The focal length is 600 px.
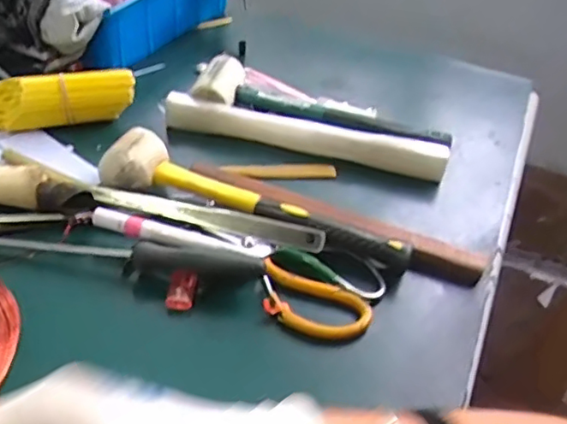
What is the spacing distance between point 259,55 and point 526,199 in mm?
680

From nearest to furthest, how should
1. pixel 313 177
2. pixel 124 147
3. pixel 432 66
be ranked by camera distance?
pixel 124 147 → pixel 313 177 → pixel 432 66

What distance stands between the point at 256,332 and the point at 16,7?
49.0 cm

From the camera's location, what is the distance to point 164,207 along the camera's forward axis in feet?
1.732

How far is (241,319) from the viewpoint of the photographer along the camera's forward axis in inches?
18.62

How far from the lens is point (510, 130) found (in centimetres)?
72.9

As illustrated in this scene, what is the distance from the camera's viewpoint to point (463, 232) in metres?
0.578

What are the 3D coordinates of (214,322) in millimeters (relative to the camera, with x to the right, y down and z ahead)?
(-54, 87, 472)

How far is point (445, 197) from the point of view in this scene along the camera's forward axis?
626mm

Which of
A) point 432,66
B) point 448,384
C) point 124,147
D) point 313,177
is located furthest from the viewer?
point 432,66

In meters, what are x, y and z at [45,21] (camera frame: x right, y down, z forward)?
(-0.268, -0.215, 0.676)

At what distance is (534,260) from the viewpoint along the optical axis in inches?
56.65

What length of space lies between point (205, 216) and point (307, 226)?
90 mm

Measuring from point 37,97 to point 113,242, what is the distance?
20.4 cm

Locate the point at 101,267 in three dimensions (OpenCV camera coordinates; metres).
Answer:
(-0.148, 0.046, 0.488)

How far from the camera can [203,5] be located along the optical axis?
852mm

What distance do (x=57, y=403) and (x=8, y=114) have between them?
18.95 inches

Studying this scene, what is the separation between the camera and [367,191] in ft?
2.026

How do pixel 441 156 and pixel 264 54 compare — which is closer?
pixel 441 156

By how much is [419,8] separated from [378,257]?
96.9 centimetres

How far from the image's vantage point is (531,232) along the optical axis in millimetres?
1398

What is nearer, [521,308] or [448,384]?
[448,384]

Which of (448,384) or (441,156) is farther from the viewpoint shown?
(441,156)
